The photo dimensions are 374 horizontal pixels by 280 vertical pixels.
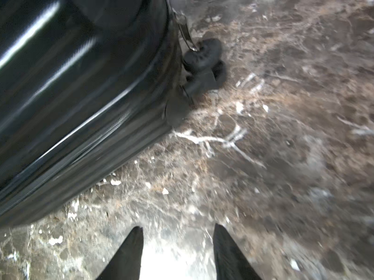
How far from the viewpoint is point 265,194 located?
0.180 m

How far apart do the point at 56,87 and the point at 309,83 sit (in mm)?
258

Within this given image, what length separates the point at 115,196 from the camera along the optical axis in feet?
0.745

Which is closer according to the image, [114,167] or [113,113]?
[113,113]

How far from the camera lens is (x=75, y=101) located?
0.353ft

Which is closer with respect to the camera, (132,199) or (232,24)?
(132,199)

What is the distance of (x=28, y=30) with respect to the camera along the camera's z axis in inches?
3.05

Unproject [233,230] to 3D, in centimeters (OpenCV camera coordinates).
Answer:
(5.0, 9.4, 17.6)

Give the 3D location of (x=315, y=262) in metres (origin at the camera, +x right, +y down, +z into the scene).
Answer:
(0.117, 0.105, 0.152)

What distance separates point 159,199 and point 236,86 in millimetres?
181

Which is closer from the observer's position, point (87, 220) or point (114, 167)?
point (114, 167)

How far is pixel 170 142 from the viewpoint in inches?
9.05

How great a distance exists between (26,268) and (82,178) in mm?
218

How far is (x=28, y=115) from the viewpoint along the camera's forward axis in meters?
0.099

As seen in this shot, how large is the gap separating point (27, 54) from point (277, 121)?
0.232m

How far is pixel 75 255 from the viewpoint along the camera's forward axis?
0.215 m

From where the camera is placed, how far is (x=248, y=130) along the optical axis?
206 millimetres
